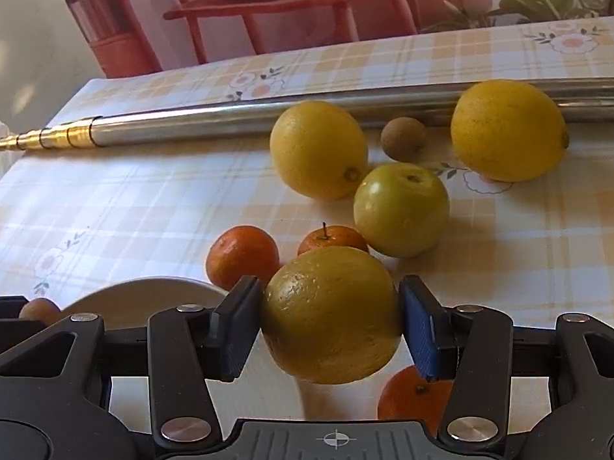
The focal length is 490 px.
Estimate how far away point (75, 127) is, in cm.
44.3
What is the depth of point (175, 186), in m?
0.358
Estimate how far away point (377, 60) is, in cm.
41.5
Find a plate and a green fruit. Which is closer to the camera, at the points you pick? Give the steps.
Plate: pixel (264, 392), depth ≈ 19.9 cm
Green fruit: pixel (402, 207), depth ≈ 22.5 cm
Depths: 19.9 < 22.5
Answer: plate
